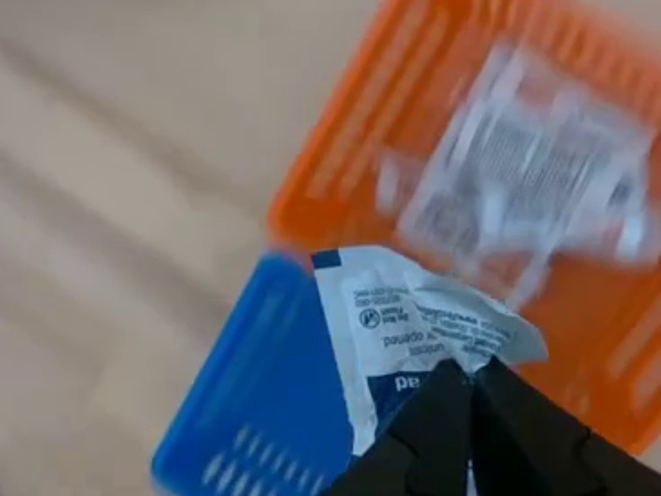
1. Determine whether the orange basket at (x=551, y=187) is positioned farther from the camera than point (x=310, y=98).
No.
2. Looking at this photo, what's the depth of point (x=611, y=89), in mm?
~204 millimeters.
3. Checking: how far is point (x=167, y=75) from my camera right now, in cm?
~27.1 centimeters.
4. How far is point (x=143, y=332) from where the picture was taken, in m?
~0.297 meters.
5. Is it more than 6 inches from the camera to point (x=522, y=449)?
No.
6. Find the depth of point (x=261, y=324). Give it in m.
~0.235 meters.
